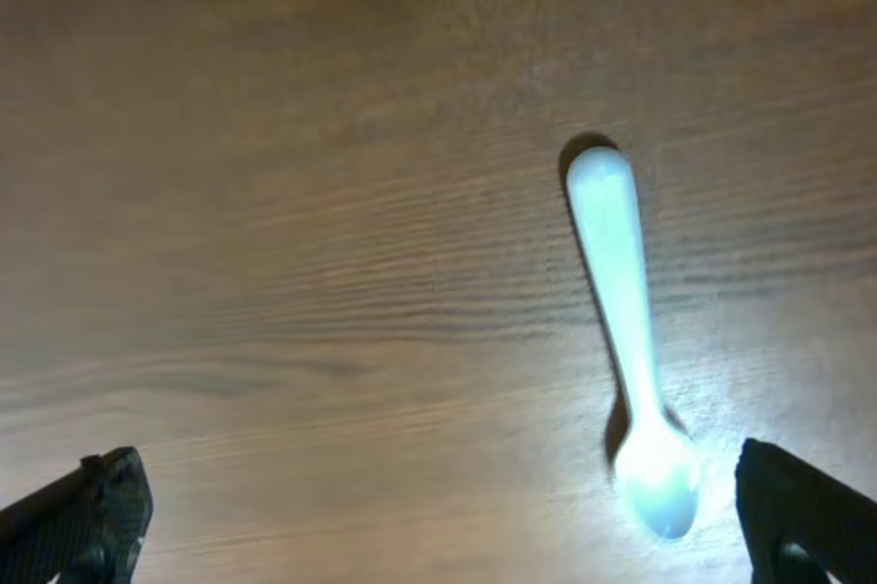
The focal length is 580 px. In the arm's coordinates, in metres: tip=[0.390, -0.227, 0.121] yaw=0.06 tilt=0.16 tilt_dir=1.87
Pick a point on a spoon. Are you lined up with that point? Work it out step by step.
Spoon: at (656, 463)
Where the gripper would land: (441, 267)
Gap right in the image: about 0.086 m
Gap up in the image: about -0.075 m
Image right, in the arm's axes = (cos(yaw), sin(yaw)) = (cos(0.06), sin(0.06)) = (0.998, 0.060)
Image up, in the arm's axes = (-sin(yaw), cos(yaw)) = (-0.060, 0.998)
Move = gap right * image right + gap up * image up = 0.086 * (0.998, 0.060) + (-0.075) * (-0.060, 0.998) = (0.090, -0.070) m
Goal = tip + move = (0.390, -0.227) + (0.090, -0.070) = (0.480, -0.297) m
Distance to move = sqrt(0.090^2 + (-0.070)^2) = 0.114 m
Lined up (within 0.02 m)? 0.114 >= 0.02, so no
